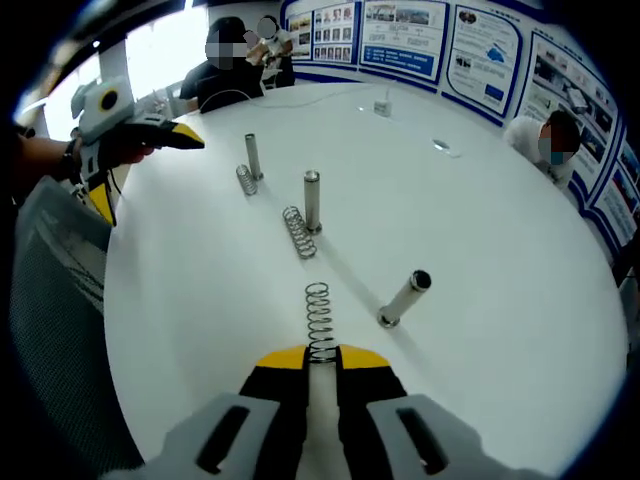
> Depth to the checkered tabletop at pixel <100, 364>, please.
I can't find the checkered tabletop in this picture.
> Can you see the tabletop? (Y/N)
Y.
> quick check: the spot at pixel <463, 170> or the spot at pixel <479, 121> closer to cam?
The spot at pixel <463, 170> is closer to the camera.
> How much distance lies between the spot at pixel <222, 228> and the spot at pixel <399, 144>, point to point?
About 0.314 m apart.
